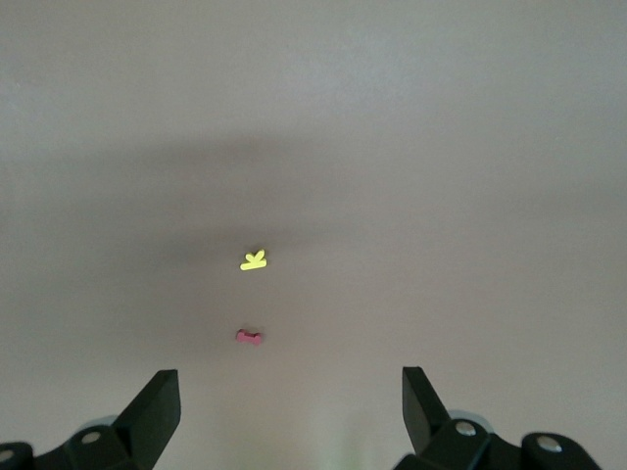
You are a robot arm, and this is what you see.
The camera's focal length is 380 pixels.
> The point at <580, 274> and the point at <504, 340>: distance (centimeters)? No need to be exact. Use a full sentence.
The direct distance between the point at <580, 274> and the point at <504, 340> works out to 14 centimeters.
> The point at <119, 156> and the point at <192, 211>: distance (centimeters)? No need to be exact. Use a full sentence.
The direct distance between the point at <119, 156> and the point at <192, 211> works out to 10 centimeters.
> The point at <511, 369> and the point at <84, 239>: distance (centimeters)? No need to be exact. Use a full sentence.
The direct distance between the point at <511, 369> and the point at <84, 239> works out to 63 centimeters.
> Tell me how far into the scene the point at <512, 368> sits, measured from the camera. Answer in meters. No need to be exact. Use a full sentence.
Seen from the camera, the point at <512, 368> lies at a depth of 0.57 meters.
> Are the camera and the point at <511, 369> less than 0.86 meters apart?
Yes
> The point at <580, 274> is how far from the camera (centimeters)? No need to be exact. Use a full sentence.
The distance between the lens and the point at <580, 274> is 53 centimeters.
